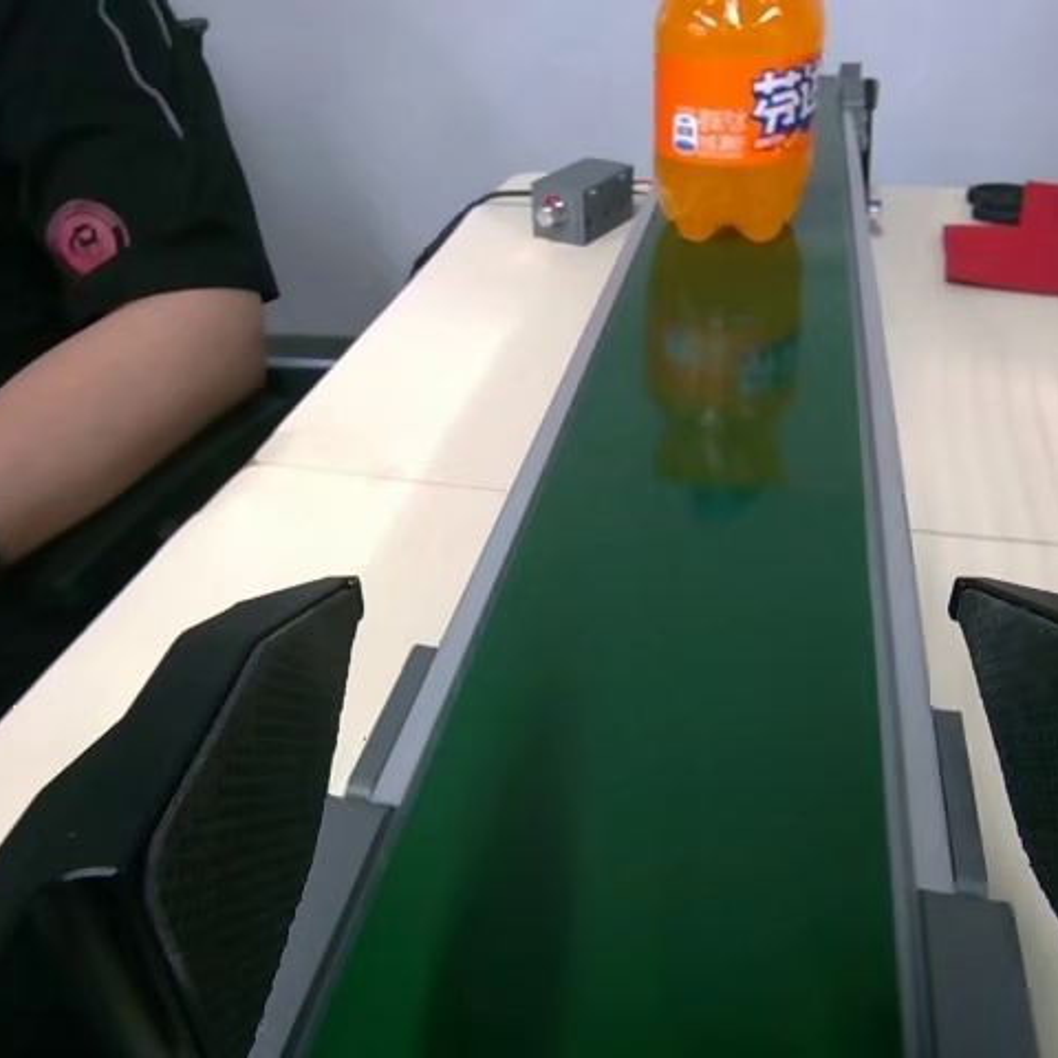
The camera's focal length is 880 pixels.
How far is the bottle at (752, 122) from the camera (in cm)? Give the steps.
Physical size ≈ 5.8 cm
Edge pixels: (655, 122), (812, 122)
Size in pixels = 812 - 655 = 157 px
Distance from the camera = focal length × physical size / size in pixels = 880 × 5.8 / 157 = 32.5 cm
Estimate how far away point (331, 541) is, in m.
0.336
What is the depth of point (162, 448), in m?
0.481
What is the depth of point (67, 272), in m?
0.498
